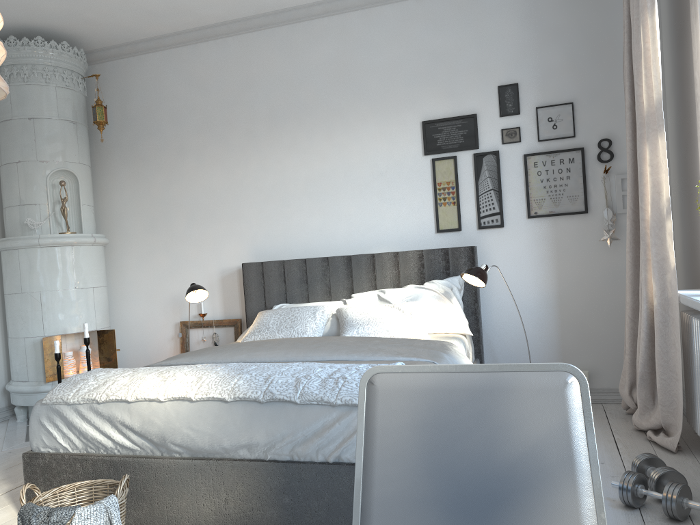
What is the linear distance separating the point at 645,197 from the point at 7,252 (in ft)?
13.5

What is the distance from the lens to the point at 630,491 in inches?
88.8

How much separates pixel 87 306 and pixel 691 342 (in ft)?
12.6

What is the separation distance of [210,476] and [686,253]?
2.80 meters

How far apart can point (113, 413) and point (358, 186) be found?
96.9 inches

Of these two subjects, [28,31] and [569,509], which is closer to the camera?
[569,509]

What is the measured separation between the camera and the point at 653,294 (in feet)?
9.46

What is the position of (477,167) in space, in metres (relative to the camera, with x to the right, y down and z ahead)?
(0.84, -0.70, 4.02)

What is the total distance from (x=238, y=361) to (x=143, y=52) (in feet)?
9.81

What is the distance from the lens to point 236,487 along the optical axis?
2186mm

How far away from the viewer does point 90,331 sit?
4.45 meters

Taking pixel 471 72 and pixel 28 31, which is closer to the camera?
pixel 471 72

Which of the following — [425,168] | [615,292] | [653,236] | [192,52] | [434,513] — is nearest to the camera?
[434,513]

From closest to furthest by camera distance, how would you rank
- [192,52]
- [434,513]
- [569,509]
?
[569,509], [434,513], [192,52]

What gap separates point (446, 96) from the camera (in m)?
4.07

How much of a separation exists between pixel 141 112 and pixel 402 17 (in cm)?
217

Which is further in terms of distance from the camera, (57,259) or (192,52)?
(192,52)

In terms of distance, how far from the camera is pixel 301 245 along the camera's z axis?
14.6ft

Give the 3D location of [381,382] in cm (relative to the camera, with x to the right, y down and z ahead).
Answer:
(6, 21, 117)

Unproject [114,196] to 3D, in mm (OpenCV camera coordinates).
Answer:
(-1912, -626, 4921)

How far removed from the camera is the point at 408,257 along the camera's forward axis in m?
4.03

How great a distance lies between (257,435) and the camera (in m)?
2.12

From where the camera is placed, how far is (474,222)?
4046 millimetres
